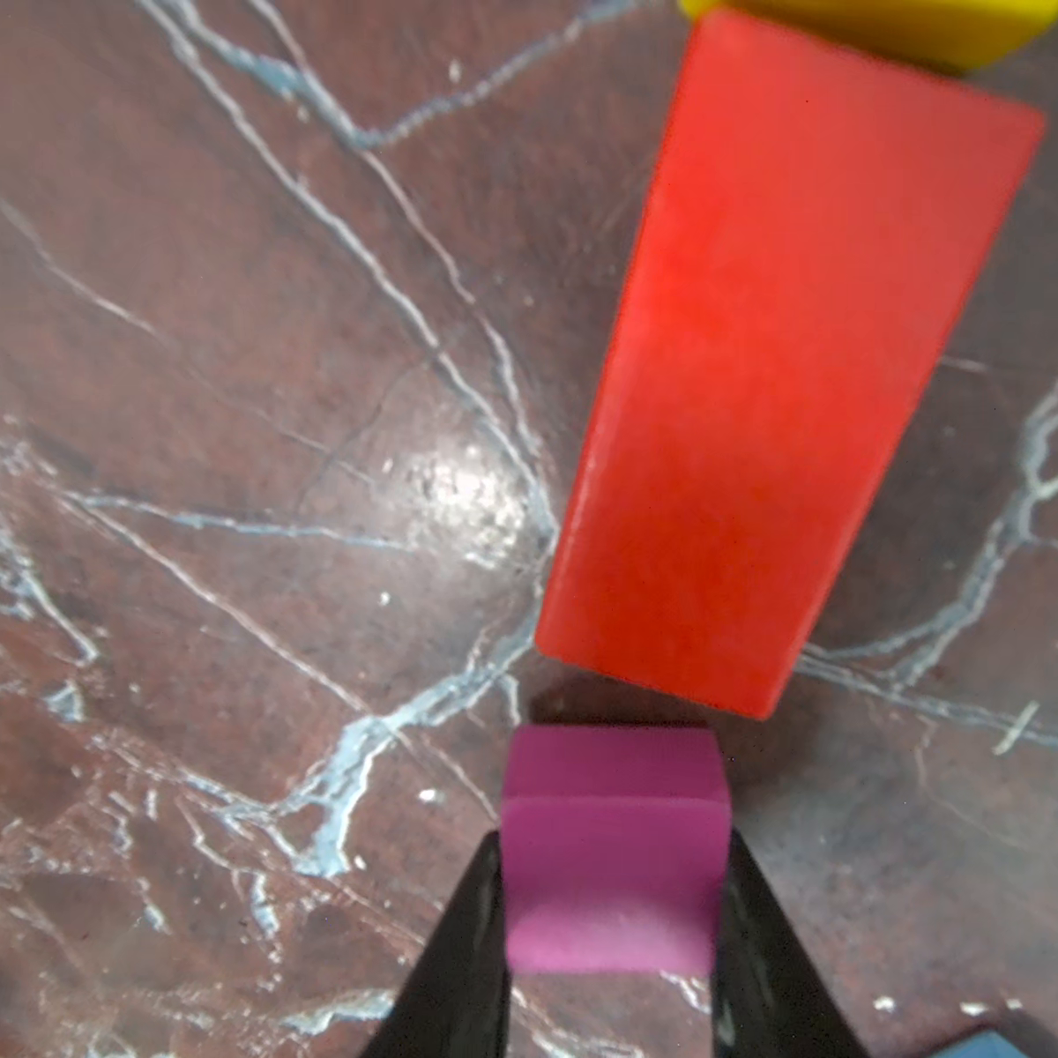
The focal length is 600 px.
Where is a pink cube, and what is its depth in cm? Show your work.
Pixel: (617, 806)
Edge pixels: (501, 849), (726, 850)
Apparent span = √((726 − 501)² + (850 − 849)²) = 225 px
True span ≈ 3.0 cm
Depth = focal length × true span ÷ apparent span = 600 × 3.0 ÷ 225 = 8.0 cm
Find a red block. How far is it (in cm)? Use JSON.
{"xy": [841, 170], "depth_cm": 4.9}
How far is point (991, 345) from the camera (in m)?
0.067
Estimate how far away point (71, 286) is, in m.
0.076
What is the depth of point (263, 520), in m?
0.086
